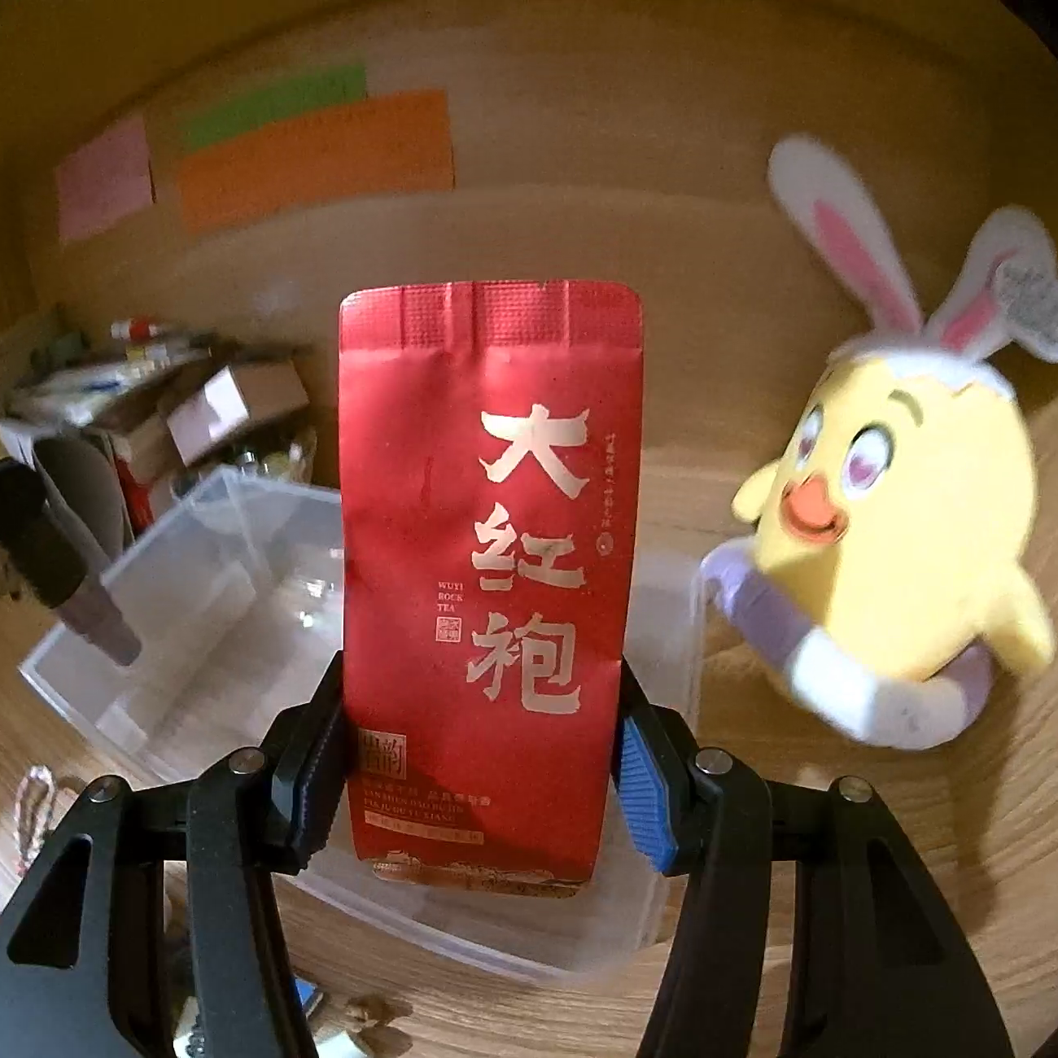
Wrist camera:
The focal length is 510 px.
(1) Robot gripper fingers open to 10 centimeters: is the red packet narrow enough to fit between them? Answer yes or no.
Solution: Yes
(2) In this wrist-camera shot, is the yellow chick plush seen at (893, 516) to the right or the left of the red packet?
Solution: Right
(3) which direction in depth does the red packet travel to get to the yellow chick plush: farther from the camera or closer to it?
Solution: Farther
